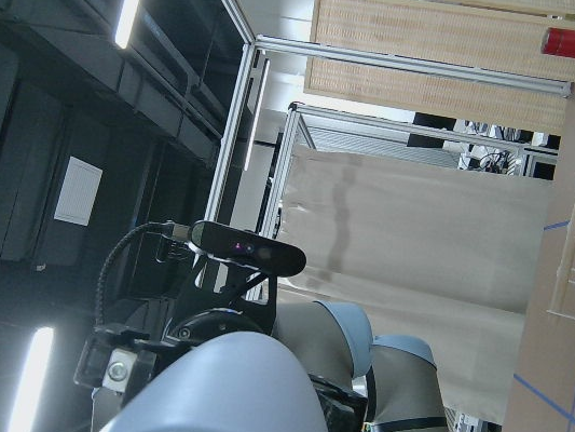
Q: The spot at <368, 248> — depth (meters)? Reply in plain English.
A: From where the picture was taken, the spot at <368, 248> is about 2.0 m away.
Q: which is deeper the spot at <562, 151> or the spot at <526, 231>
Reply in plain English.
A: As for the spot at <562, 151> and the spot at <526, 231>, the farther away is the spot at <526, 231>.
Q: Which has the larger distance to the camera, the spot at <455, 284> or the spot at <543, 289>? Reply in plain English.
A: Ranking the spot at <455, 284> and the spot at <543, 289> by depth, the farther comes out as the spot at <455, 284>.
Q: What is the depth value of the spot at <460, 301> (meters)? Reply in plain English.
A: Measured from the camera, the spot at <460, 301> is 1.8 m away.
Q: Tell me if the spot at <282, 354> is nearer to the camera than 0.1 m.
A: No.
